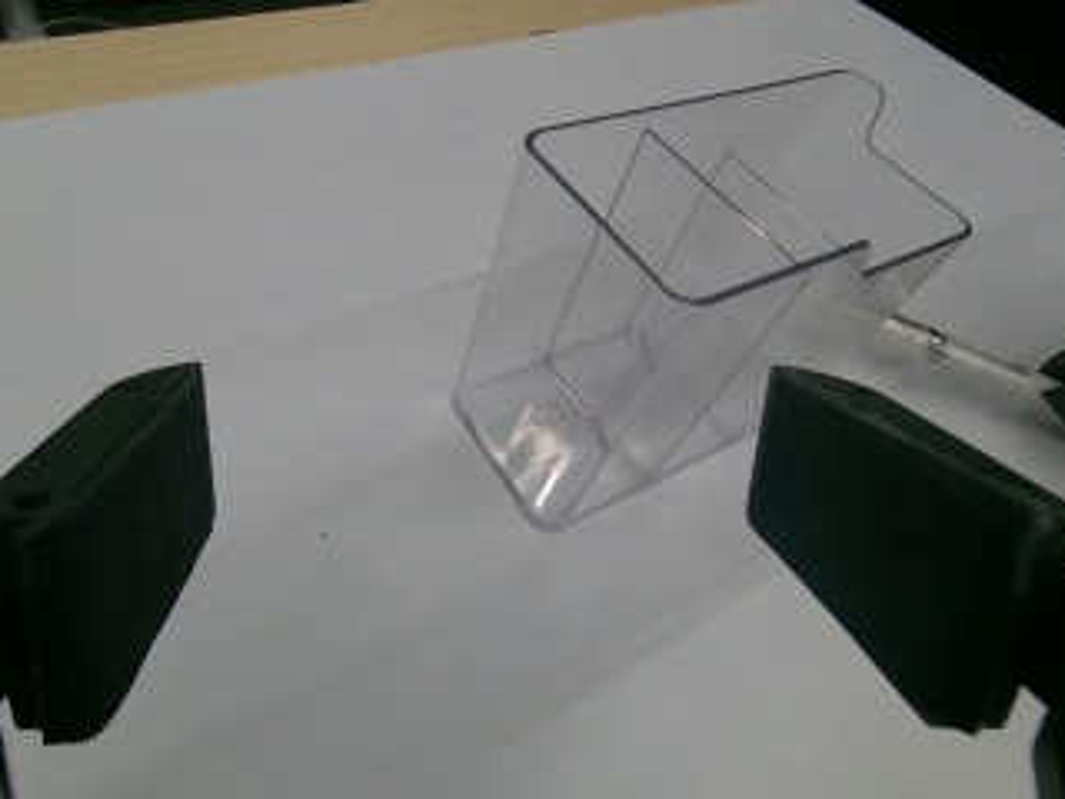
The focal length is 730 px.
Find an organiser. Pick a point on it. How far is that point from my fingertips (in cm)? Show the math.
Where the fingertips would meet: pixel (500, 412), depth ≈ 11.2 cm
Organiser: pixel (723, 238), depth ≈ 18.8 cm
Ahead = object depth - fingertip depth = 18.8 - 11.2 = 7.6 cm
Right of the fingertips ≈ 6.5 cm
Down from the fingertips ≈ -4.4 cm
Total distance = √(ahead² + right² + down²) = √(7.6² + 6.5² + (-4.4)²) = 10.9 cm
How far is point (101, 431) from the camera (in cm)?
8.1
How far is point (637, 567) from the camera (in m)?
0.222
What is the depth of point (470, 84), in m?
0.372
